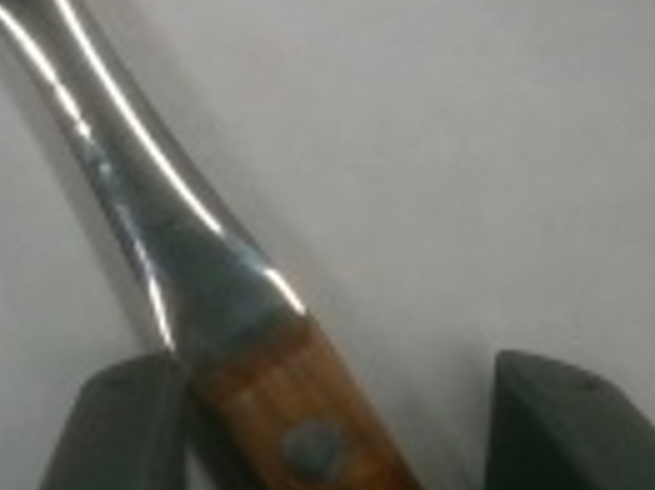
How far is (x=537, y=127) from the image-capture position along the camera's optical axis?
114 millimetres

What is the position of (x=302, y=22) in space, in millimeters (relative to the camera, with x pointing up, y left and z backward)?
(22, 3, -111)

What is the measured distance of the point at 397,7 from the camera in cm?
11.2

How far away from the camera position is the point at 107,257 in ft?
0.357

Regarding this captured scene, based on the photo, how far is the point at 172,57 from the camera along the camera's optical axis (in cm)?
11.0

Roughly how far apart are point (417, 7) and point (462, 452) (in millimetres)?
45

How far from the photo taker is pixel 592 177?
0.376 feet

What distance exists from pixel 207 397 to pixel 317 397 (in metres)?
0.010

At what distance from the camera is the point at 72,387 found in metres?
0.108

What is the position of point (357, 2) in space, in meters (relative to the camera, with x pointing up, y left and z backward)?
(0.024, -0.003, -0.112)

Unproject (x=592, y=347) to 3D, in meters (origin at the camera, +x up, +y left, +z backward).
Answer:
(-0.011, -0.027, -0.115)

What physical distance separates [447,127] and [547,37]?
0.044 feet

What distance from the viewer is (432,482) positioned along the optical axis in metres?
0.113

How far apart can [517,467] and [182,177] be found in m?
0.044

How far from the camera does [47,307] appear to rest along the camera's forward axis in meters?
0.108

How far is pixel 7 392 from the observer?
0.108m
